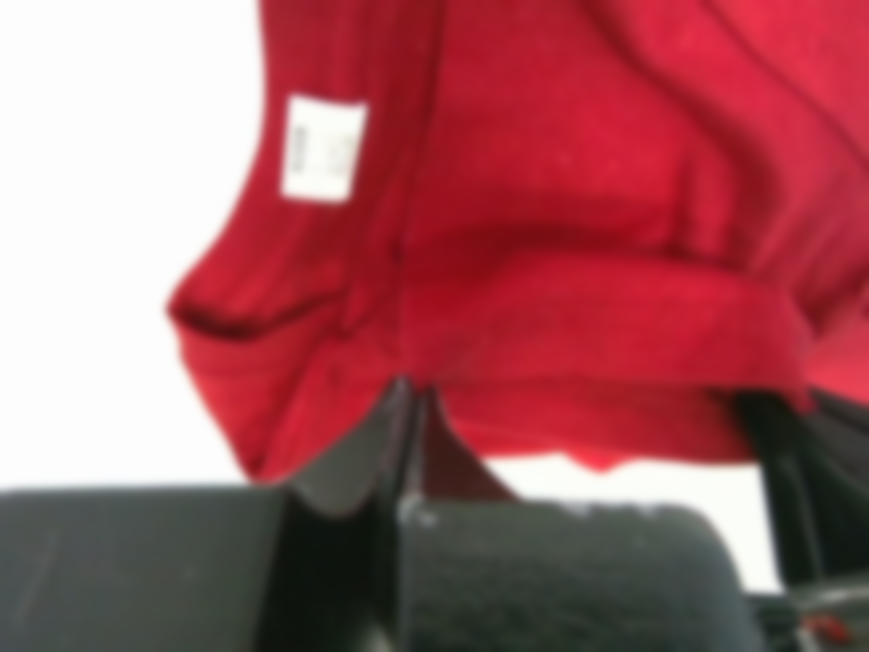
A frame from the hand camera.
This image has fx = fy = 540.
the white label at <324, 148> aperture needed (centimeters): 2.0
